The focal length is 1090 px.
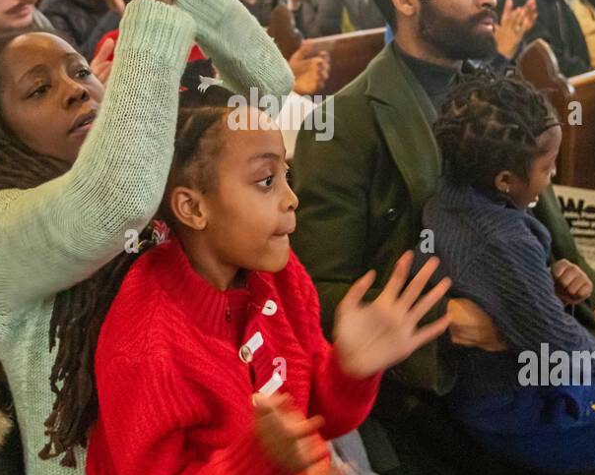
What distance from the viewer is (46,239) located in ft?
4.21

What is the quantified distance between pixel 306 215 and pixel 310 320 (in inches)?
21.6

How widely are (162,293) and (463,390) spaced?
756 mm

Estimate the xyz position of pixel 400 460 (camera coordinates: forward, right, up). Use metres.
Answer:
(2.08, 0.19, -0.42)

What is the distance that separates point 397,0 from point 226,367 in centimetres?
122

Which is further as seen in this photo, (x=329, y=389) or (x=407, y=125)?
(x=407, y=125)

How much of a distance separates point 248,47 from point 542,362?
0.71 metres

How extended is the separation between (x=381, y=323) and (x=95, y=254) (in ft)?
1.16

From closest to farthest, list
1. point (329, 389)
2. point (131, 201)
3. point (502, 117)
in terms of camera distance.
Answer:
point (131, 201) → point (329, 389) → point (502, 117)

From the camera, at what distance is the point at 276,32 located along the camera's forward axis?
3.86 m

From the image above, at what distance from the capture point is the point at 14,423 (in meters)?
1.59

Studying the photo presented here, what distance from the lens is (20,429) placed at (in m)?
1.54

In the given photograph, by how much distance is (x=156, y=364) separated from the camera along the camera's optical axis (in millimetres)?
1266

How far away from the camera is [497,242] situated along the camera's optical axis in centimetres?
182

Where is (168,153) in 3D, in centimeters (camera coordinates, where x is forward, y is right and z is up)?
(129, -15, 10)

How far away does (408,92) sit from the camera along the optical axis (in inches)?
84.1

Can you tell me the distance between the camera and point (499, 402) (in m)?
1.87

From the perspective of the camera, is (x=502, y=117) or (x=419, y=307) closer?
(x=419, y=307)

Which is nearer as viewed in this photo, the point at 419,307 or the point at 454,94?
the point at 419,307

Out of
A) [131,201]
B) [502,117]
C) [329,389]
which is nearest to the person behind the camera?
[131,201]

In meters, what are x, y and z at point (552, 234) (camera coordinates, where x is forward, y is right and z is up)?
(2.20, 0.51, 0.01)

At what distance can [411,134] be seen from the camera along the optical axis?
2090mm

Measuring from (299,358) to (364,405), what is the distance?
11 centimetres
